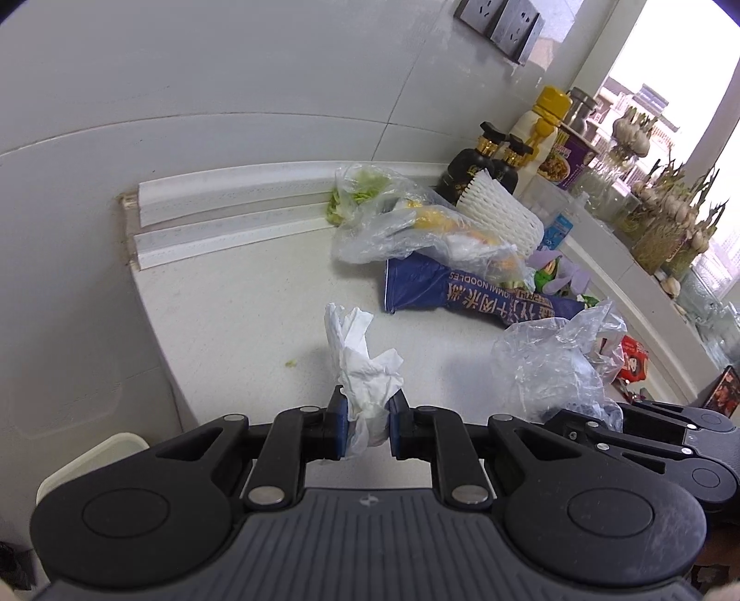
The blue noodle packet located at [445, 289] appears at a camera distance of 30.2 cm.
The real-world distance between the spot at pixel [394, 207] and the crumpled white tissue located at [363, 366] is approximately 20.6 cm.
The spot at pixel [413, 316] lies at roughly 30.2 cm from the camera.
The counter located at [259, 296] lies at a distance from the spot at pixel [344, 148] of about 17.4 cm.
